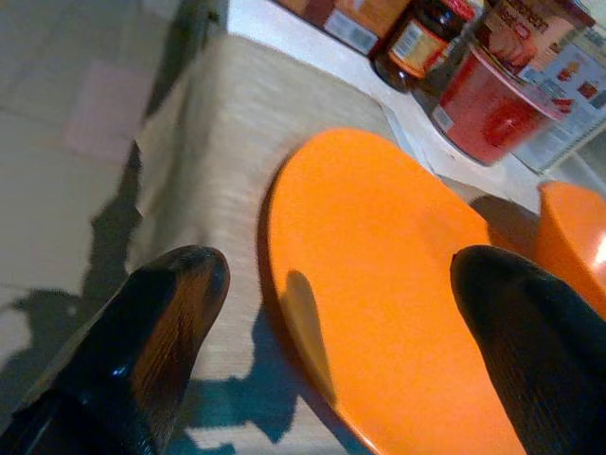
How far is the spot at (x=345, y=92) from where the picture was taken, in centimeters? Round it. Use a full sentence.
The camera sees the spot at (x=345, y=92) at a depth of 36 centimeters.
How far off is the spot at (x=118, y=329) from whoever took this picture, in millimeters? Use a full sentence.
The distance between the lens and the spot at (x=118, y=329) is 62 millimeters.
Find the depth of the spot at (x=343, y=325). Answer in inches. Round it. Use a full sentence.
The camera sees the spot at (x=343, y=325) at a depth of 7 inches.
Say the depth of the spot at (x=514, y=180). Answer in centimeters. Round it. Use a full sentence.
The distance between the lens and the spot at (x=514, y=180) is 48 centimeters.
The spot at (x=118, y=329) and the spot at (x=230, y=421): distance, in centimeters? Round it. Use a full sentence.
The distance separating the spot at (x=118, y=329) and the spot at (x=230, y=421) is roughly 9 centimeters.
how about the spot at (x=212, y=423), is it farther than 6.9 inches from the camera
No.
